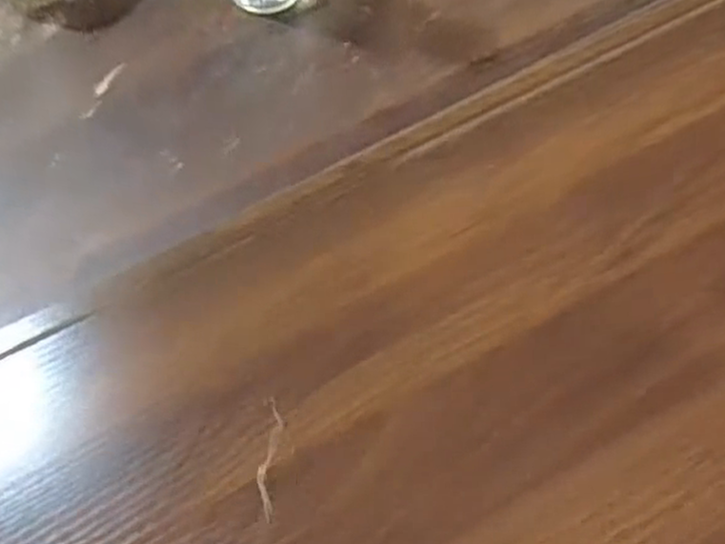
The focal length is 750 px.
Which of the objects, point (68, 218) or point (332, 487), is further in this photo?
point (68, 218)

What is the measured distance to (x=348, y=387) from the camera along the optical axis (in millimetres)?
409

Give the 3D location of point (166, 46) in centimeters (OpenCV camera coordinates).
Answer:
(-15.5, -17.0, 63.2)

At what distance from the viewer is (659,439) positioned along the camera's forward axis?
381mm

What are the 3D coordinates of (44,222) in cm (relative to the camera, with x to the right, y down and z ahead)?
(-23.0, -3.2, 55.4)

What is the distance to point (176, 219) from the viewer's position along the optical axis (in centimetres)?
55.2

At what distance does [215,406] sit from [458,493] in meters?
0.137

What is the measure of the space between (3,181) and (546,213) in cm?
38.8

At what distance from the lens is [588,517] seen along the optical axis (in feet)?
1.186

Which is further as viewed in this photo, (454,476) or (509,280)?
(509,280)

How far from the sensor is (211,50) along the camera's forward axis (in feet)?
2.068

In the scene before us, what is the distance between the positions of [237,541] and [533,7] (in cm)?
48.5

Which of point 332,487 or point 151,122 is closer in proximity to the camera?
point 332,487

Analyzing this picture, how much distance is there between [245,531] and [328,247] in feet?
0.572

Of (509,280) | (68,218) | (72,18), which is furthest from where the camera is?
(72,18)

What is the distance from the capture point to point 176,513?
369 millimetres

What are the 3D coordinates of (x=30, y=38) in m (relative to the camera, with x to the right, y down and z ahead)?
(-0.264, -0.178, 0.637)

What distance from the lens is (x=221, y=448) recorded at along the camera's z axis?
0.385 meters

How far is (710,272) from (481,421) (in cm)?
15.5

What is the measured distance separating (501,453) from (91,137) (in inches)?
15.43

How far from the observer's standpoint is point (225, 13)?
651mm

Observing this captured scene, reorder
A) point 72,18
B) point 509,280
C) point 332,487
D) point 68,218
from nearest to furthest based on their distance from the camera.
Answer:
point 332,487 < point 509,280 < point 68,218 < point 72,18

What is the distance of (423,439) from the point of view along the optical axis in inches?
15.35
